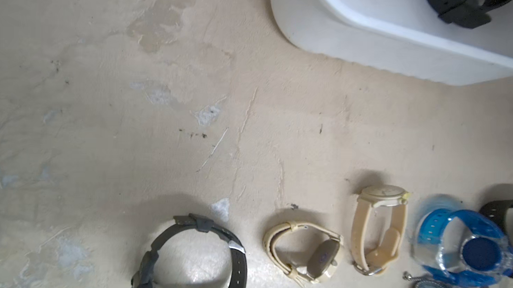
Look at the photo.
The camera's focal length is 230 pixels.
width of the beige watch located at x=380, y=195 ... 4.6 cm.
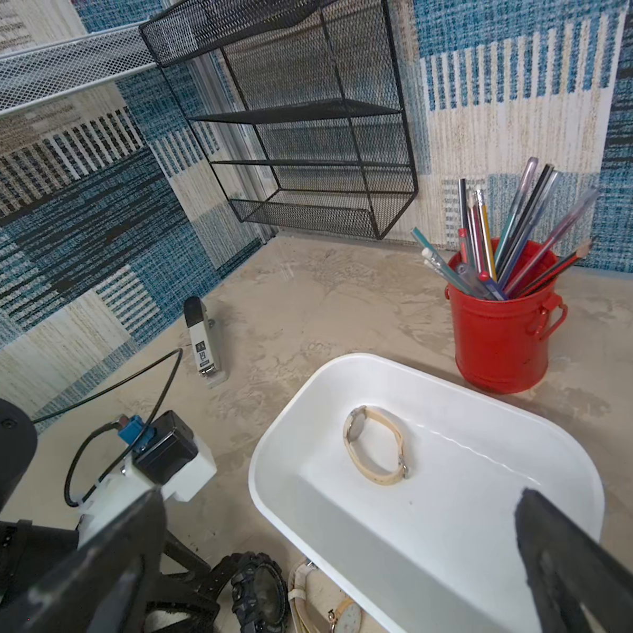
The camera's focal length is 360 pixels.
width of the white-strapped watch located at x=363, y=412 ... 5.5 cm.
